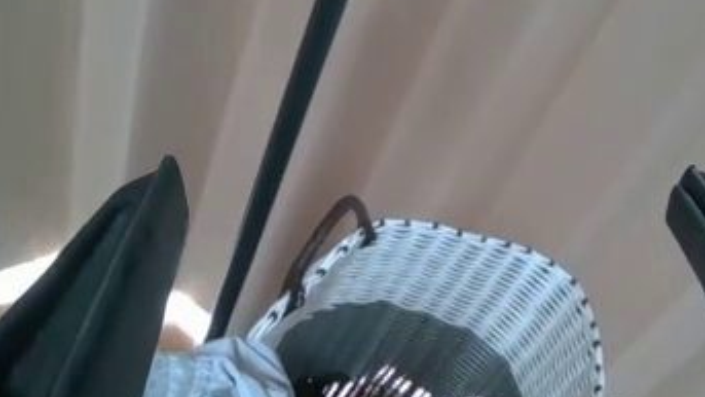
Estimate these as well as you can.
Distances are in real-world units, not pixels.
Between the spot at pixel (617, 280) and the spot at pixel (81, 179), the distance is 75.7 cm.
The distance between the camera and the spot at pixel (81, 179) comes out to 89.0 cm.
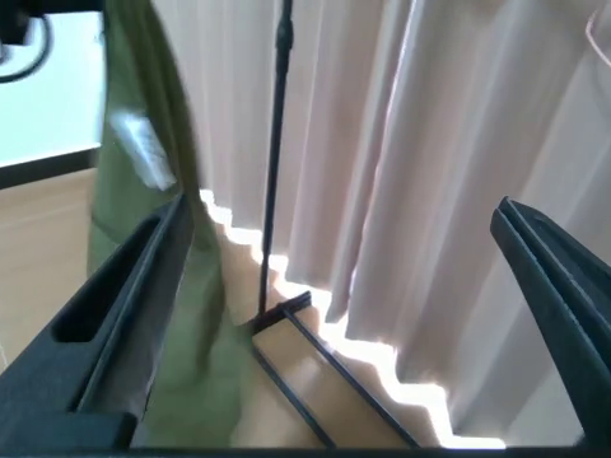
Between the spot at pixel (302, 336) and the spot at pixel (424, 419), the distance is 38.5 cm.
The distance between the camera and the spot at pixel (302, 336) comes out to 118.1 cm.
